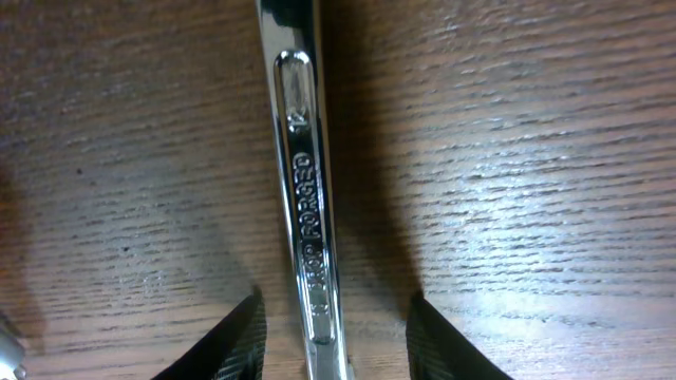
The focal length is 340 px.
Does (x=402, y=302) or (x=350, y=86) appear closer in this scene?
(x=350, y=86)

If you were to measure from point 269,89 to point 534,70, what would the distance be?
0.161 feet

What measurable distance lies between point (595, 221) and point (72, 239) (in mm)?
129

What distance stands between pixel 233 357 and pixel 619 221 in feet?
0.299

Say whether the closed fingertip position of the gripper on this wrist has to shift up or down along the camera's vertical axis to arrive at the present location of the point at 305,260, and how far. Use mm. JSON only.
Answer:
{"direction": "up", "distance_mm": 18}

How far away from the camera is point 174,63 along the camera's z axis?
0.211 ft

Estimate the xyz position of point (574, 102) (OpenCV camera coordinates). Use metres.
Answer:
(0.046, -0.017, 0.066)

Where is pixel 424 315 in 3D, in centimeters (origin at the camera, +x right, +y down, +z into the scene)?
(2.1, 3.0, 8.0)

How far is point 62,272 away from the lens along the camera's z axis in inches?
3.70

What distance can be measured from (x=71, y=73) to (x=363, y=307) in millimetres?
88

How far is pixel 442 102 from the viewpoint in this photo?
67 millimetres

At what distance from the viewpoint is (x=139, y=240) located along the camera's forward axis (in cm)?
8.7

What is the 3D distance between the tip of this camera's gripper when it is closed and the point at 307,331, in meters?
0.010

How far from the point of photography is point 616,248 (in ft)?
0.274

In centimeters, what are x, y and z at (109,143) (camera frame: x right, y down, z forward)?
(-4.9, -1.0, 7.3)

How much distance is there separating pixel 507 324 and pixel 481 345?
1.1cm

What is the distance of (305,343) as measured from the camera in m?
0.100

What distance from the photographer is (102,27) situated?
0.201ft

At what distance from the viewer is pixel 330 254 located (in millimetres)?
82

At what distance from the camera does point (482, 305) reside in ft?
0.312

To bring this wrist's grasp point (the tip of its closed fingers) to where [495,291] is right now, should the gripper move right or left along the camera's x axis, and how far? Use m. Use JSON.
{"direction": "right", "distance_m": 0.044}

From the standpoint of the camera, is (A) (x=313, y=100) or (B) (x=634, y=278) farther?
(B) (x=634, y=278)

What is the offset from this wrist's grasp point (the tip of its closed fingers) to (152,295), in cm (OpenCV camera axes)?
(-5.2, -0.4, 0.3)

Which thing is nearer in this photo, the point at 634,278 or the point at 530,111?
the point at 530,111

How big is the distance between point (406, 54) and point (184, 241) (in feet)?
0.223
